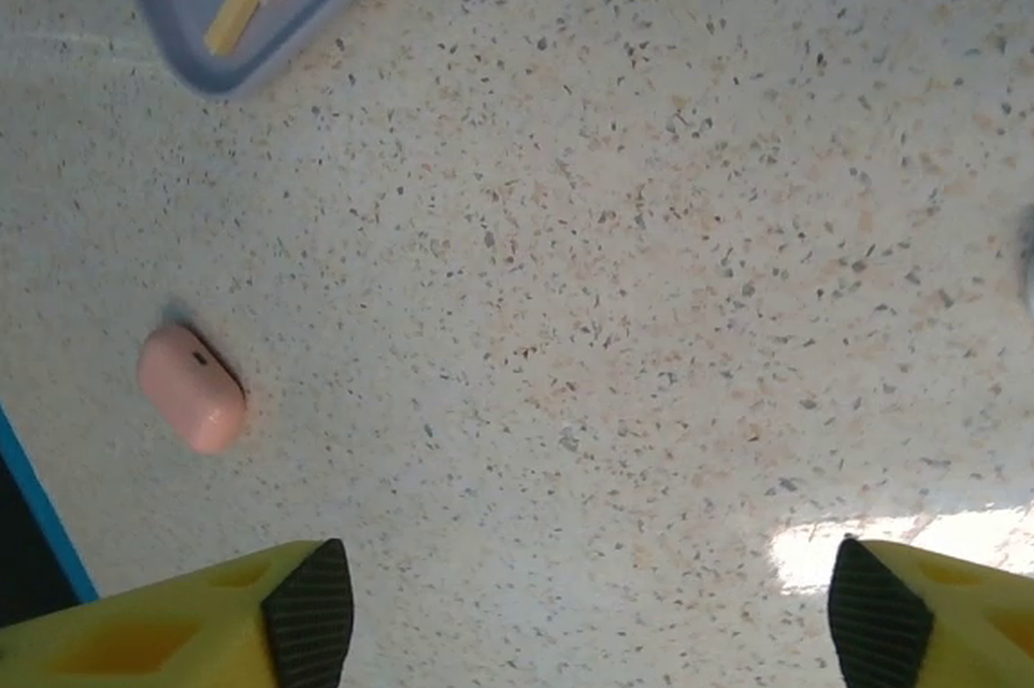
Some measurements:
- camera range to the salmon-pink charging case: 12 inches
